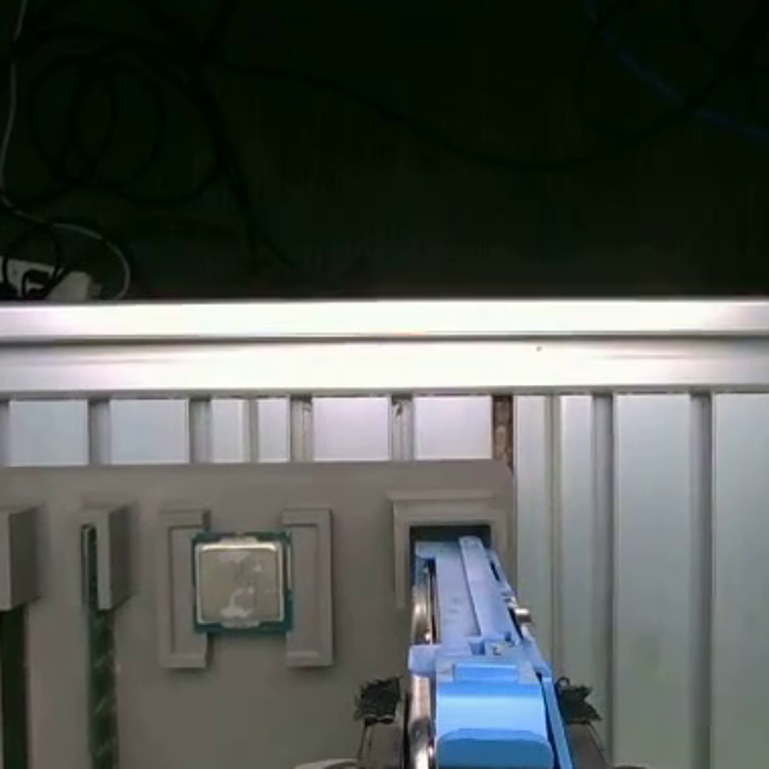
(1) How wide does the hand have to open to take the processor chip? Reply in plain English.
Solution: Something like 1.4 inches.
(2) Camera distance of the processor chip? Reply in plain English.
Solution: Roughly 11.6 inches.
